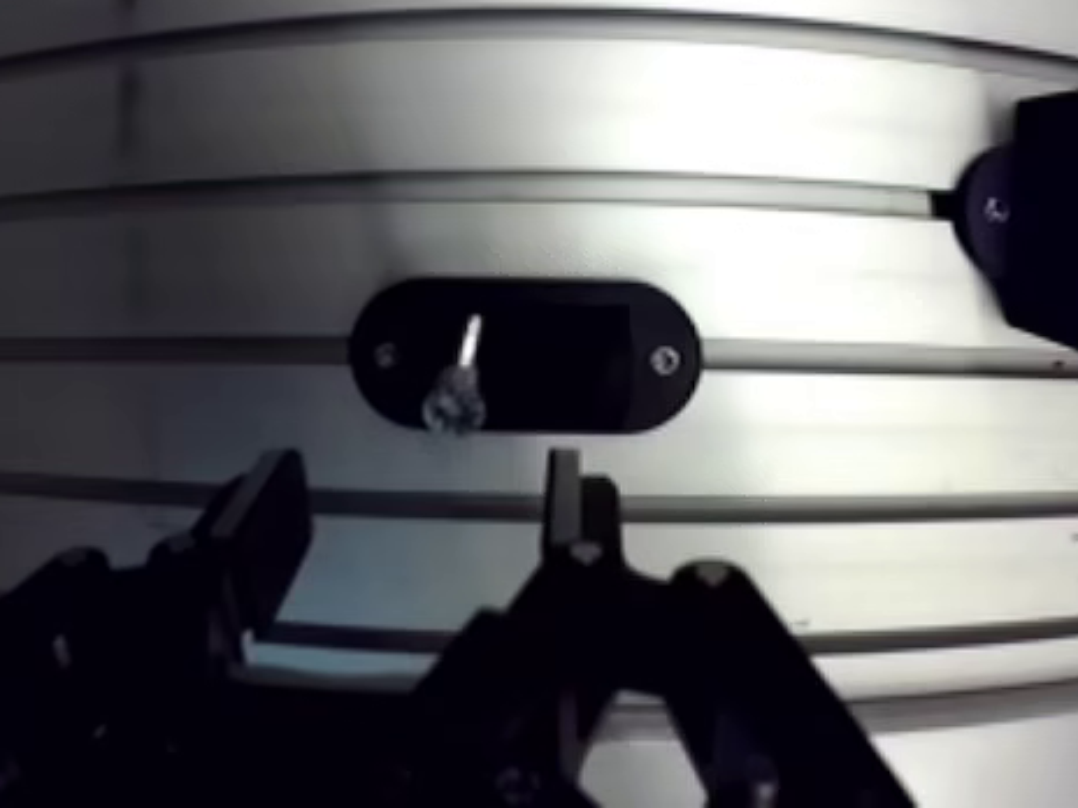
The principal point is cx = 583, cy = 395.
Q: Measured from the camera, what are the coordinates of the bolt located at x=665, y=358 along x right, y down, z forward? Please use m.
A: (0.024, -0.011, 0.260)
